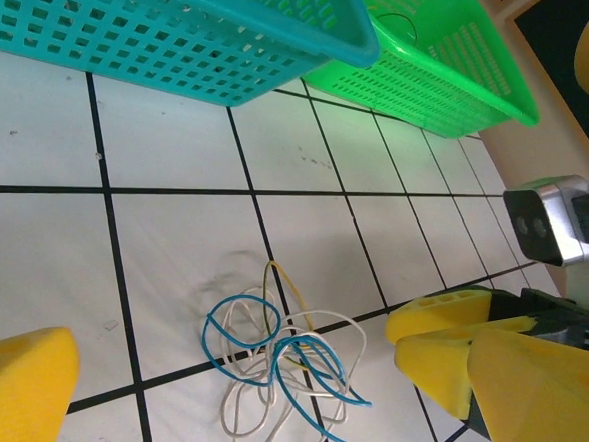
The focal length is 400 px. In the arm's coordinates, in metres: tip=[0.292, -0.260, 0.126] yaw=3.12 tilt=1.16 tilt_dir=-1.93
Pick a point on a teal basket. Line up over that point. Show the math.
Teal basket: at (153, 25)
Where the gripper would land: (110, 398)
Error right in the picture ~ -0.036 m, ignoring height (the point only appears right of the landing spot because of the viewpoint)
Error up in the picture ~ 0.153 m
Picture right, in the arm's axes = (cos(yaw), sin(yaw)) = (cos(3.12), sin(3.12)) = (-1.000, 0.022)
Picture up, in the arm's axes = (-sin(yaw), cos(yaw)) = (-0.022, -1.000)
Move = error right * picture right + error up * picture up = -0.036 * (-1.000, 0.022) + 0.153 * (-0.022, -1.000) = (0.033, -0.154) m
New position = tip + move = (0.292, -0.260) + (0.033, -0.154) = (0.325, -0.414) m
Distance to move = sqrt(0.033**2 + (-0.154)**2) = 0.157 m
Lined up to begin with (within 0.02 m)? 0.157 >= 0.02, so no
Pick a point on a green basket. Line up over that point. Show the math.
Green basket: at (445, 75)
Where the gripper would land: (110, 398)
Error right in the picture ~ 0.193 m
Error up in the picture ~ 0.252 m
Picture right, in the arm's axes = (cos(yaw), sin(yaw)) = (cos(3.12), sin(3.12)) = (-1.000, 0.022)
Picture up, in the arm's axes = (-sin(yaw), cos(yaw)) = (-0.022, -1.000)
Move = error right * picture right + error up * picture up = 0.193 * (-1.000, 0.022) + 0.252 * (-0.022, -1.000) = (-0.199, -0.248) m
New position = tip + move = (0.292, -0.260) + (-0.199, -0.248) = (0.093, -0.508) m
Distance to move = sqrt((-0.199)**2 + (-0.248)**2) = 0.318 m
Lined up to begin with (within 0.02 m)? 0.318 >= 0.02, so no
